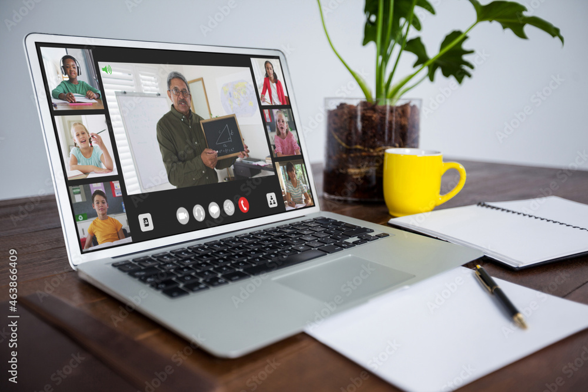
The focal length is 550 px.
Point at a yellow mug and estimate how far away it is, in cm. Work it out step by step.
Position in the image: (416, 180)
Edges: (383, 185), (465, 172)
Span in pixels = √((465 − 383)² + (185 − 172)²) = 83 px
Actual span ≈ 11.2 cm
Distance = focal length × actual span ÷ span in pixels = 550 × 11.2 ÷ 83 = 74.2 cm
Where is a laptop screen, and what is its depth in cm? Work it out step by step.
Position in the image: (170, 139)
Edges: (53, 123), (302, 158)
Span in pixels = √((302 − 53)² + (158 − 123)²) = 251 px
Actual span ≈ 28.3 cm
Distance = focal length × actual span ÷ span in pixels = 550 × 28.3 ÷ 251 = 62.0 cm
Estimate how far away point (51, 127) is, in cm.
54.4
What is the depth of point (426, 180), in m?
0.727
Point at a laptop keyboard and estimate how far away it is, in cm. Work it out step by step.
Position in the image: (243, 255)
Edges: (114, 267), (387, 234)
Span in pixels = √((387 − 114)² + (267 − 234)²) = 275 px
Actual span ≈ 26.7 cm
Distance = focal length × actual span ÷ span in pixels = 550 × 26.7 ÷ 275 = 53.4 cm
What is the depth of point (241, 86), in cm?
69.4
